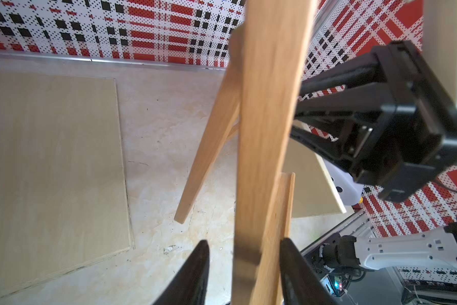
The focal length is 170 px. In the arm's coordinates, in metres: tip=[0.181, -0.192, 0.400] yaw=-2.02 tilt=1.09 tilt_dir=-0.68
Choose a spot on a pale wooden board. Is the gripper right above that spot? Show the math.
Pale wooden board: at (63, 223)
Where the gripper would land: (175, 264)
Offset right in the picture ≈ -0.228 m
Offset up in the picture ≈ 0.063 m
Picture right, in the arm's axes = (cos(yaw), sin(yaw)) = (cos(-2.02), sin(-2.02)) = (-0.434, -0.901)
Picture up, in the arm's axes = (-sin(yaw), cos(yaw)) = (0.901, -0.434)
Move = offset right × picture right + offset up × picture up = -0.228 × (-0.434, -0.901) + 0.063 × (0.901, -0.434) = (0.156, 0.178) m
Target = tip + move = (0.181, -0.192) + (0.156, 0.178) = (0.337, -0.014) m
Distance to move = √(0.156² + 0.178²) = 0.237 m
Lined up (within 0.02 m)? 0.237 ≥ 0.02, so no
